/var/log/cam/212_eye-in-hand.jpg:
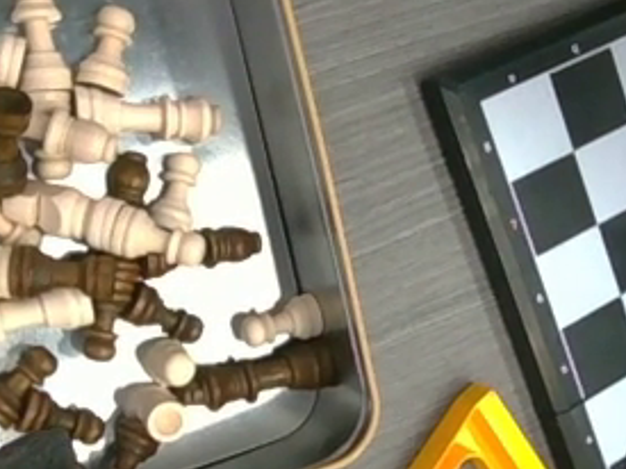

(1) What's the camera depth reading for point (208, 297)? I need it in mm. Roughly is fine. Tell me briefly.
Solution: Around 350 millimetres.
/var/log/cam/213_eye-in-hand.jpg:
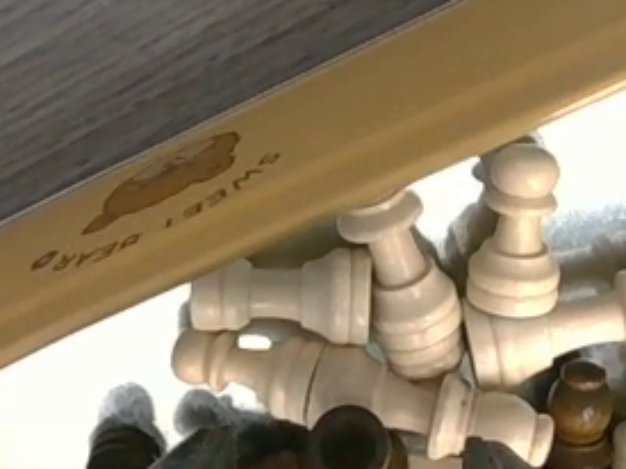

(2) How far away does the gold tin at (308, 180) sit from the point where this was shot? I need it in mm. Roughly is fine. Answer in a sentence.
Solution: It's about 125 millimetres away.
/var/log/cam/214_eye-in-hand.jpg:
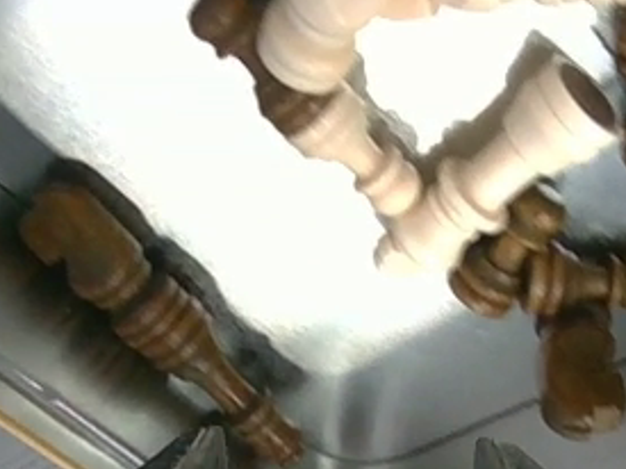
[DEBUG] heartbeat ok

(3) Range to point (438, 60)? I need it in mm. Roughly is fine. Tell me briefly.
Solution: Estimated at 188 millimetres.
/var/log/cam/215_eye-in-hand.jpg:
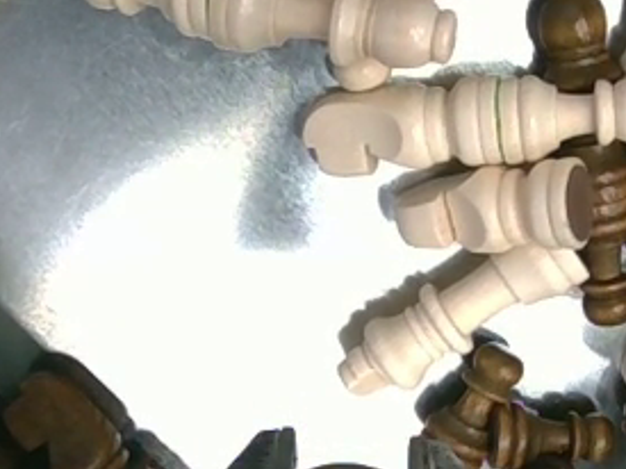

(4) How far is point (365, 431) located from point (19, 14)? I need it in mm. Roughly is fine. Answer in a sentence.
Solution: That's roughly 114 millimetres.
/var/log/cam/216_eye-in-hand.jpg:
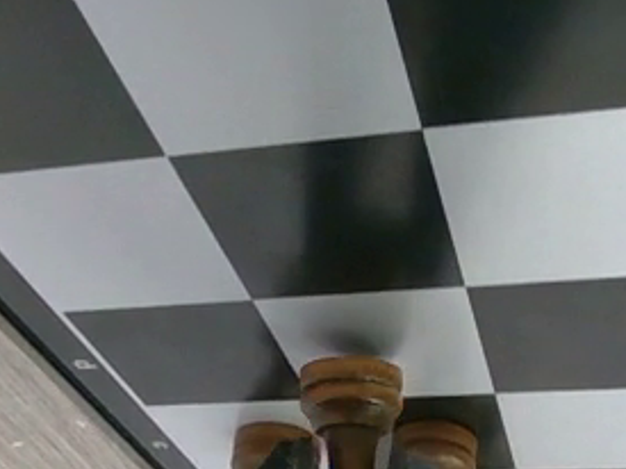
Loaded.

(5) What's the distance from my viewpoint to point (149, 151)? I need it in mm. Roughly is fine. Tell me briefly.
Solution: 122 millimetres from the camera.
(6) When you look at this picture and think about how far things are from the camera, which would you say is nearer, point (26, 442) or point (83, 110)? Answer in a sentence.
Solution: Point (83, 110) sits closer.
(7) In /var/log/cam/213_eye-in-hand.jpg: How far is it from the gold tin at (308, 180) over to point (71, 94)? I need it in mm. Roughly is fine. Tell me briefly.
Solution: 65 millimetres or so.
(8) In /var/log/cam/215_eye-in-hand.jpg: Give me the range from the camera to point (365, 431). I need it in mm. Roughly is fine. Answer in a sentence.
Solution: The depth is 223 millimetres.
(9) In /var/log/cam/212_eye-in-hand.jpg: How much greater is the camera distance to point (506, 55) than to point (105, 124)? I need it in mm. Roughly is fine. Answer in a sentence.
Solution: Depth difference is 63 millimetres.
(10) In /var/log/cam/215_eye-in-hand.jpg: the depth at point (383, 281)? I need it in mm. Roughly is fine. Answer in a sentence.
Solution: I'd say 213 millimetres.
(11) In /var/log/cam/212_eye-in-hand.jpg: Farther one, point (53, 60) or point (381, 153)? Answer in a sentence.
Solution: I think point (381, 153).
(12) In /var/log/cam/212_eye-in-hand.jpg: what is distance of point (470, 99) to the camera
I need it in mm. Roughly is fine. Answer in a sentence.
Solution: The camera is 373 millimetres from point (470, 99).
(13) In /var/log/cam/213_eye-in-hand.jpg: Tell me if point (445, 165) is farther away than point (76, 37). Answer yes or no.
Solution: no
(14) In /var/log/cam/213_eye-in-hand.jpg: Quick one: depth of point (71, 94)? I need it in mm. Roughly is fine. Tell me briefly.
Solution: Estimated at 173 millimetres.
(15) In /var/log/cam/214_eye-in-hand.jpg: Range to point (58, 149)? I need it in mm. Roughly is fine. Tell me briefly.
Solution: About 207 millimetres from the camera.
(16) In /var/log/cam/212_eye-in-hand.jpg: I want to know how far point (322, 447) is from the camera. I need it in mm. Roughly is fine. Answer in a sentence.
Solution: It's about 347 millimetres away.
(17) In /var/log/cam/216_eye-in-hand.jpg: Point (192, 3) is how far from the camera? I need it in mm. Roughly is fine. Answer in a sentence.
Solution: I'd estimate 103 millimetres.
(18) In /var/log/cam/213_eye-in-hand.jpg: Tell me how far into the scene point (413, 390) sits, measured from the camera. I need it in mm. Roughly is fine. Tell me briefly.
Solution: About 171 millimetres from the camera.
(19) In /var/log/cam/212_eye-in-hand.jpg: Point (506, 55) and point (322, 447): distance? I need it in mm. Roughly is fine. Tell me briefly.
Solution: Somewhere around 165 millimetres.
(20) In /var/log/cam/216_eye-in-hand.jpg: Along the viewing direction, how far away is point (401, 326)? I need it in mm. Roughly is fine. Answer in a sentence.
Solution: It's 147 millimetres away.
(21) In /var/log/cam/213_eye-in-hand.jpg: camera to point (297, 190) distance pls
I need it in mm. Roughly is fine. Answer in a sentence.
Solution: It's 124 millimetres away.
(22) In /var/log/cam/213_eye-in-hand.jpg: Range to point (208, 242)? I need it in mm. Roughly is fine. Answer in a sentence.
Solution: It's roughly 123 millimetres from the lens.
